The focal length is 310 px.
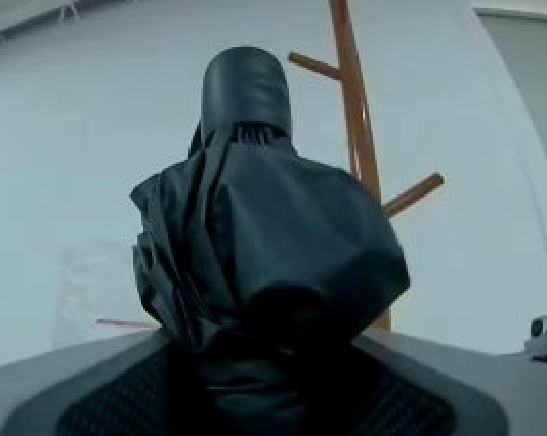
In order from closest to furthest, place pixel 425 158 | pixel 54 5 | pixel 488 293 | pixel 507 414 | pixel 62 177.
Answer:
pixel 507 414 < pixel 488 293 < pixel 425 158 < pixel 62 177 < pixel 54 5

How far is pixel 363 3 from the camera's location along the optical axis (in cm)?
109.8

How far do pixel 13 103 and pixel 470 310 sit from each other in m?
2.047

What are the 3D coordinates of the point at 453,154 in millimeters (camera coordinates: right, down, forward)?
(532, -176, 831)

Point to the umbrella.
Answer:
(275, 254)

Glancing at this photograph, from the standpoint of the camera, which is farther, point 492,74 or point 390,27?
point 390,27

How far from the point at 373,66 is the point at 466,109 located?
341 millimetres

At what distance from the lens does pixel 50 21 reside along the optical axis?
1.452 meters

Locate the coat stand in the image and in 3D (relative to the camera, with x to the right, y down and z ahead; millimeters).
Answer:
(353, 115), at (108, -135, 391)

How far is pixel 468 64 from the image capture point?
93.0cm

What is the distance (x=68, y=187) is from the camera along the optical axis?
3.190 ft

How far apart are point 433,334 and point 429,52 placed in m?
0.937

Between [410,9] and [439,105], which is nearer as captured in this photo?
[439,105]

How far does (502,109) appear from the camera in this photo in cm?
85.6

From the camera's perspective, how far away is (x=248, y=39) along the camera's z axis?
109.6cm

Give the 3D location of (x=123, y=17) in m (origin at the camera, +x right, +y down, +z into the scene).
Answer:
(-0.776, -1.035, 1.299)

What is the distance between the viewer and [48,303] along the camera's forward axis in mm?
835

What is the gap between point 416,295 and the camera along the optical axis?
725mm

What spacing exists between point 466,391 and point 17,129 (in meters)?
1.686
